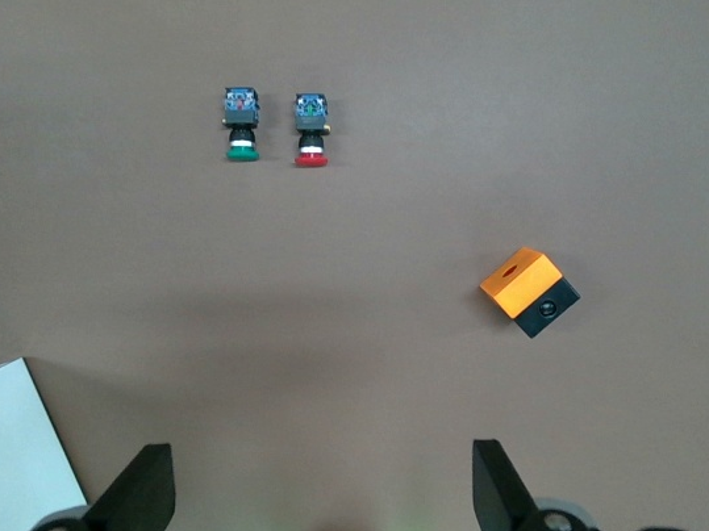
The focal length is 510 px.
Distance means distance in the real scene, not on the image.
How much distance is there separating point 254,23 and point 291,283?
1.019ft

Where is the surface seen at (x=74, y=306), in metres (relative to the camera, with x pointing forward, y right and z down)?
(0.647, -0.357, 0.053)

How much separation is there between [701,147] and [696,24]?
140 mm

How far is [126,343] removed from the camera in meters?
0.652

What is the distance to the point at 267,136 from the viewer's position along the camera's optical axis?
1.999 ft

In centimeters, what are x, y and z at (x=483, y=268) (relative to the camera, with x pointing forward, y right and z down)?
(62.6, 15.9, 0.4)

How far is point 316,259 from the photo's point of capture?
0.630m

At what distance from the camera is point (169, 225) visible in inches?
24.75

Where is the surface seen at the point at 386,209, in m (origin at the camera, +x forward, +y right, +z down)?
(0.619, 0.038, -0.068)

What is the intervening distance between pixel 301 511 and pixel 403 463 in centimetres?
15.4

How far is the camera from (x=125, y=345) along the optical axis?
0.653 m

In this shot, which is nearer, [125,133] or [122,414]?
[125,133]

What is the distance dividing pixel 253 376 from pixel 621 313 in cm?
47.2

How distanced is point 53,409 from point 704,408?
848 mm

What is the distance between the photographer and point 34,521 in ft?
1.922

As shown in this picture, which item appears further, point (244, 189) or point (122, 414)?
point (122, 414)

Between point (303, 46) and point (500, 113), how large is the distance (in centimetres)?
24.5

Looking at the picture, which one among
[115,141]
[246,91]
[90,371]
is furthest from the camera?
[90,371]

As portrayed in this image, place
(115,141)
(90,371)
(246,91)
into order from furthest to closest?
(90,371)
(115,141)
(246,91)

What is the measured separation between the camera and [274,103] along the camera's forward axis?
1.979 ft

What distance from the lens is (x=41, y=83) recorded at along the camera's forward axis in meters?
0.606

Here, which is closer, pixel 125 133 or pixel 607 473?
pixel 125 133

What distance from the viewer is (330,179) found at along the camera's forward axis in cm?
61.5
